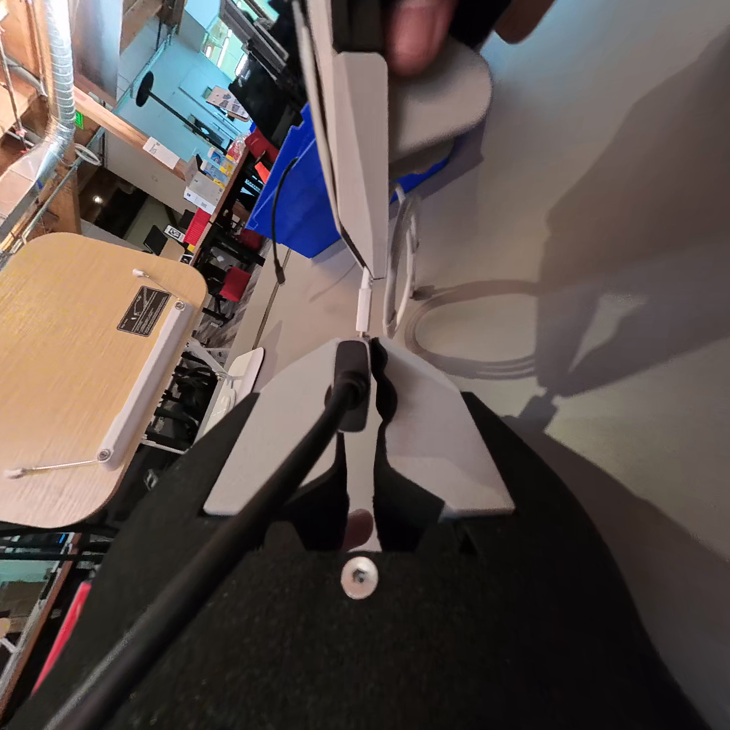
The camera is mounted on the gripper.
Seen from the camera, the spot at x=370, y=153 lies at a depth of 9.8 centimeters.
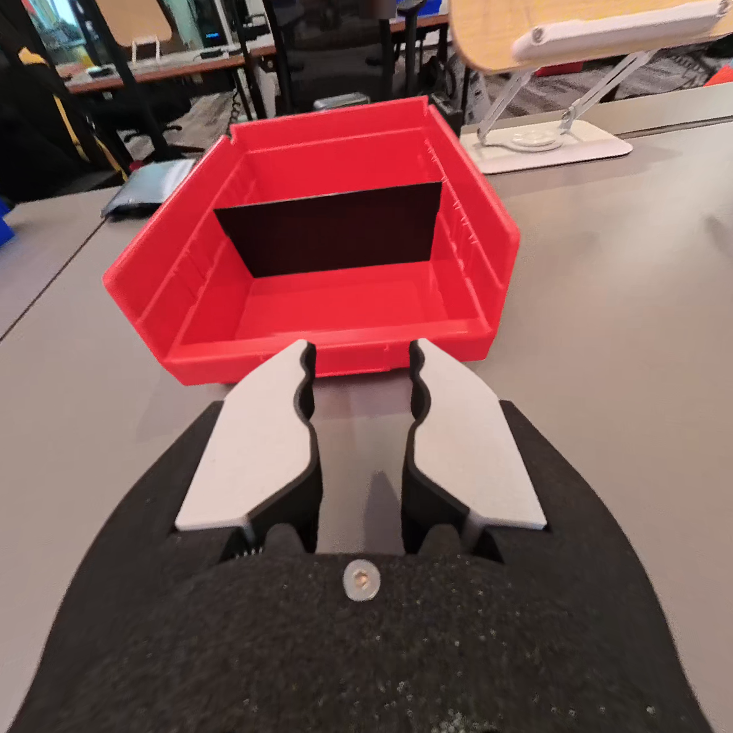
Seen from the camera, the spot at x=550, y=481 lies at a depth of 6.9 centimeters.
